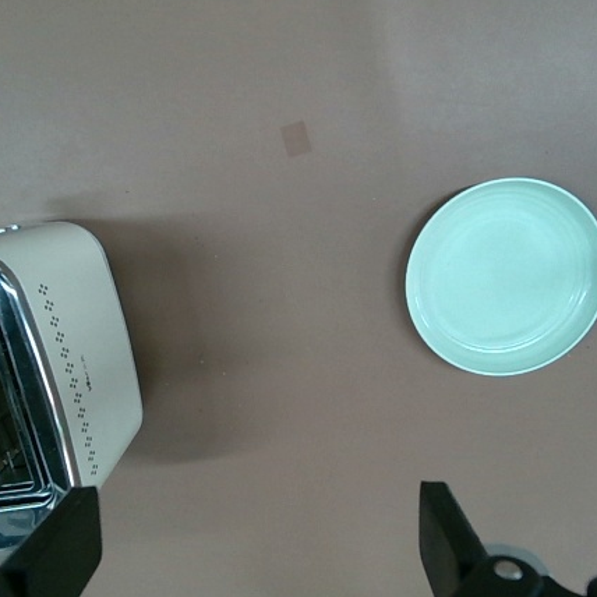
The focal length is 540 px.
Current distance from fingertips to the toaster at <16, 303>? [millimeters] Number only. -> 297
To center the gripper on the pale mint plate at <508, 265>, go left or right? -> right
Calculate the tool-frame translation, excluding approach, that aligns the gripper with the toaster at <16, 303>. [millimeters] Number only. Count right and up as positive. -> (-191, 35)
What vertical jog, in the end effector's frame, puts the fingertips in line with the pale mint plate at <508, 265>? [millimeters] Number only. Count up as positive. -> 55
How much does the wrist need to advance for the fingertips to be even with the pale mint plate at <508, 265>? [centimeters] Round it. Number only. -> 39
